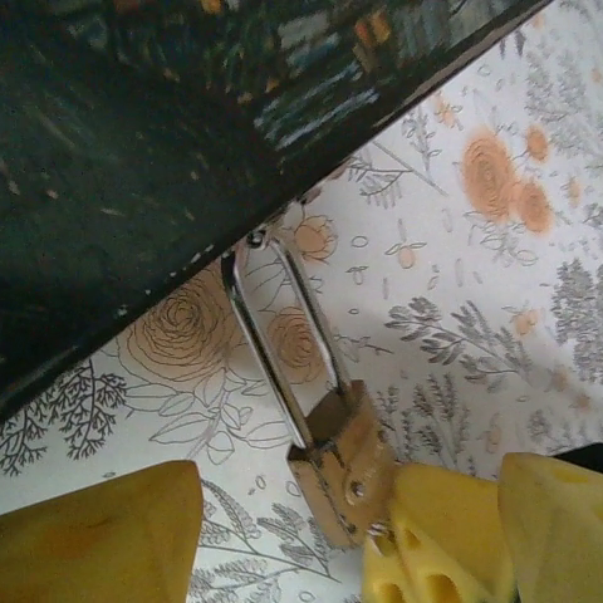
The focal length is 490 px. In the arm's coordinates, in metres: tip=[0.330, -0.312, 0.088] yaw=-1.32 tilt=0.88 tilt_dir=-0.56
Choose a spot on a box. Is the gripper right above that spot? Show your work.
Box: at (86, 189)
Going straight down, the gripper lands at: (301, 467)
Error right in the image ≈ -0.052 m
Error up in the image ≈ 0.042 m
Image right, in the arm's axes = (cos(yaw), sin(yaw)) = (cos(-1.32), sin(-1.32)) = (0.248, -0.969)
Image up, in the arm's axes = (-sin(yaw), cos(yaw)) = (0.969, 0.248)
Move = error right × image right + error up × image up = -0.052 × (0.248, -0.969) + 0.042 × (0.969, 0.248) = (0.028, 0.061) m
Goal = tip + move = (0.330, -0.312) + (0.028, 0.061) = (0.358, -0.251) m
Distance to move = √(0.028² + 0.061²) = 0.067 m
Lined up (within 0.02 m)? 0.067 ≥ 0.02, so no
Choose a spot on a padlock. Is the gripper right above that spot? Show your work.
Padlock: at (339, 467)
Going straight down, the gripper lands at: (301, 467)
Error right in the image ≈ 0.010 m
Error up in the image ≈ -0.002 m
Image right, in the arm's axes = (cos(yaw), sin(yaw)) = (cos(-1.32), sin(-1.32)) = (0.248, -0.969)
Image up, in the arm's axes = (-sin(yaw), cos(yaw)) = (0.969, 0.248)
Move = error right × image right + error up × image up = 0.010 × (0.248, -0.969) + (-0.002) × (0.969, 0.248) = (0.001, -0.010) m
Goal = tip + move = (0.330, -0.312) + (0.001, -0.010) = (0.331, -0.322) m
Distance to move = √(0.001² + (-0.010)²) = 0.010 m
Lined up (within 0.02 m)? 0.010 < 0.02, so yes
